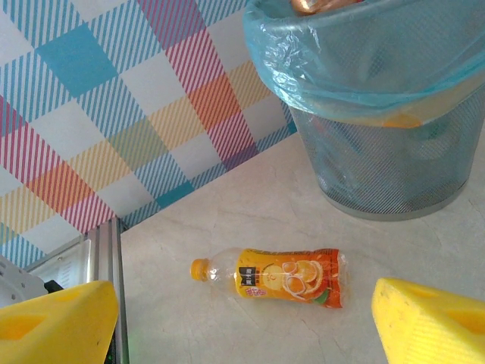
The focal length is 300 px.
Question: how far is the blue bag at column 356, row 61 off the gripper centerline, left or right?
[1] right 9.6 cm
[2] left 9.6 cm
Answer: [1]

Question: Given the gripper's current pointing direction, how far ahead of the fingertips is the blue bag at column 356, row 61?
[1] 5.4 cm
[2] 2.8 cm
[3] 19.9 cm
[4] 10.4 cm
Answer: [3]

